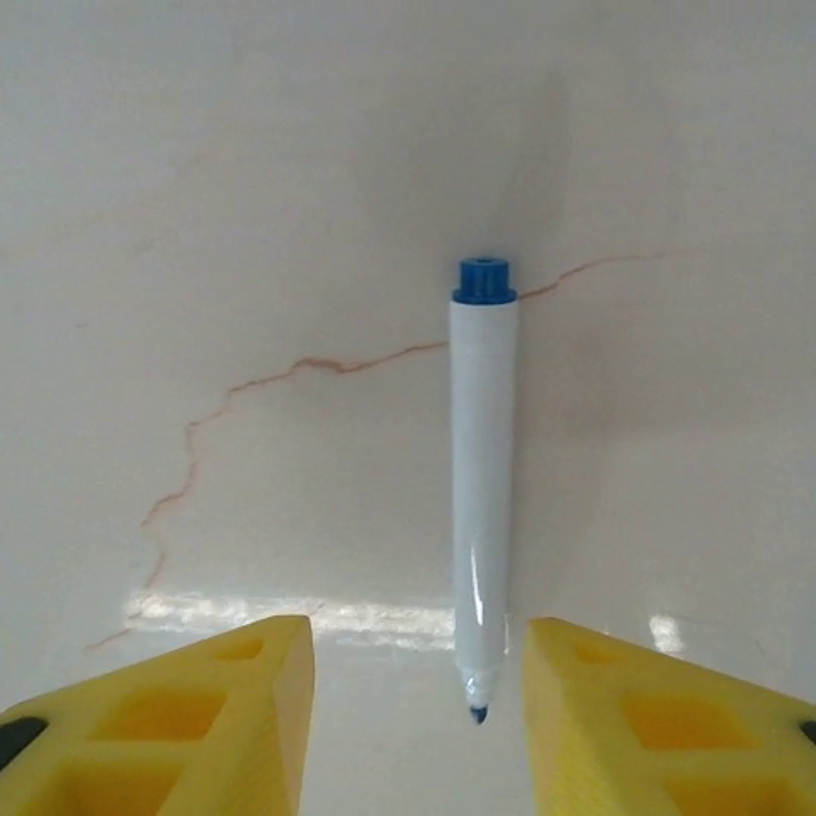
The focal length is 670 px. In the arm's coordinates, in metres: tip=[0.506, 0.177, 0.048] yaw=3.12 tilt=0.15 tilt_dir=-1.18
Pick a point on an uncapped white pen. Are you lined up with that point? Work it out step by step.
Uncapped white pen: pixel (483, 493)
Spot straight below the gripper: (426, 544)
Gap right in the picture ≈ 0.010 m
Gap up in the picture ≈ 0.012 m
Picture right, in the arm's axes = (cos(yaw), sin(yaw)) = (cos(3.12), sin(3.12)) = (-1.000, 0.022)
Picture up, in the arm's axes = (-sin(yaw), cos(yaw)) = (-0.022, -1.000)
Move = gap right × picture right + gap up × picture up = 0.010 × (-1.000, 0.022) + 0.012 × (-0.022, -1.000) = (-0.010, -0.012) m
New position = tip + move = (0.506, 0.177) + (-0.010, -0.012) = (0.496, 0.165) m
Length of the move = √((-0.010)² + (-0.012)²) = 0.016 m
Lined up (within 0.02 m)? 0.016 < 0.02, so yes
